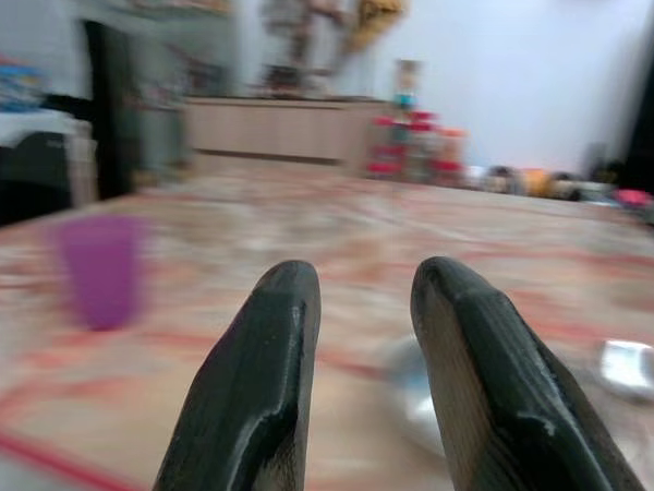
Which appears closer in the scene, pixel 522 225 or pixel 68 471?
pixel 68 471

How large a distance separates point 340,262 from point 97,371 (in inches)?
10.88

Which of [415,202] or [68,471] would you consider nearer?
[68,471]

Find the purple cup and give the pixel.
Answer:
[100, 271]

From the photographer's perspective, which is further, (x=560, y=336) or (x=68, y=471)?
(x=560, y=336)

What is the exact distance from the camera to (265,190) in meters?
0.878

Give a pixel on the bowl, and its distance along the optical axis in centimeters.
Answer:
(412, 393), 28.7 centimeters

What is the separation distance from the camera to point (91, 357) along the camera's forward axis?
1.061ft

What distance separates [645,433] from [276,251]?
39.0 cm

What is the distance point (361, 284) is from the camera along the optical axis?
457mm

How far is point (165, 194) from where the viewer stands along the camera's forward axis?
0.841 metres

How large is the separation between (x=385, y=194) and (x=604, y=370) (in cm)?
60.5

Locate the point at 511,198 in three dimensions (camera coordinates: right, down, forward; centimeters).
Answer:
(39.2, -10.1, 92.5)

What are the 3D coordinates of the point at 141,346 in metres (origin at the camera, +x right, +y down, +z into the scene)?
(-0.142, 0.077, 0.338)

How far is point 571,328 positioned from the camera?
1.278 feet

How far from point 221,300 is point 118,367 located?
113mm

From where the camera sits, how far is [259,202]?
0.817m

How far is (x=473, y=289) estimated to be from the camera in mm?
77

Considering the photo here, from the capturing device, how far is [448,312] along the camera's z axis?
75 mm
